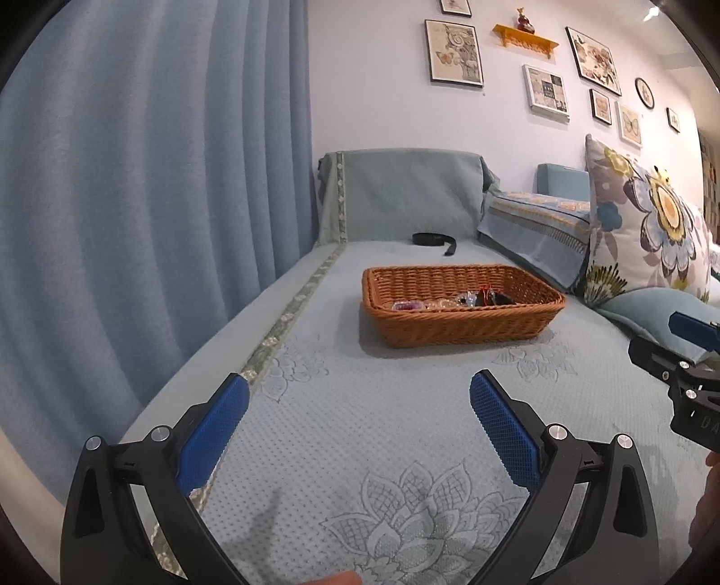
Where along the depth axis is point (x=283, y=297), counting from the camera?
58.5 centimetres
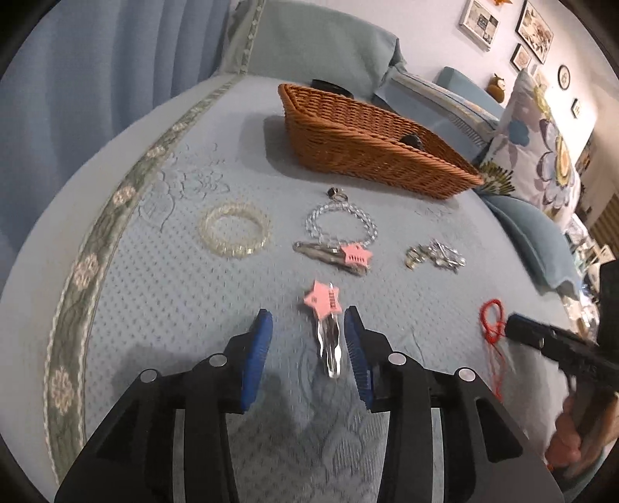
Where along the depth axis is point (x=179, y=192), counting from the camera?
18.0 centimetres
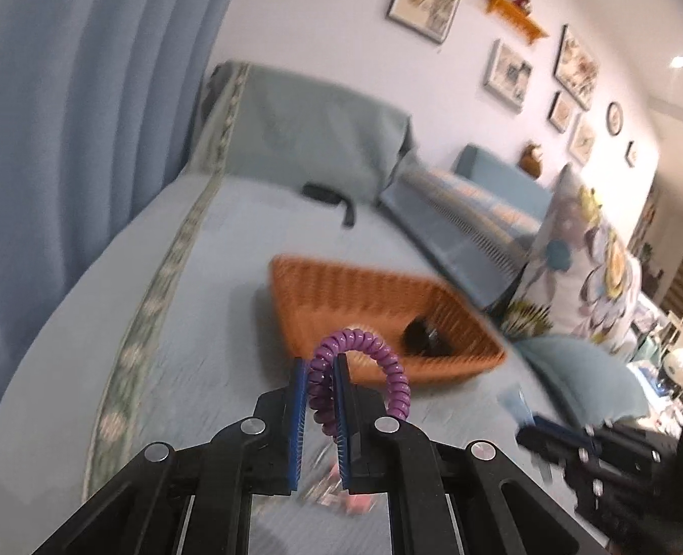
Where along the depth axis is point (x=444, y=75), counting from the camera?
120.7 centimetres
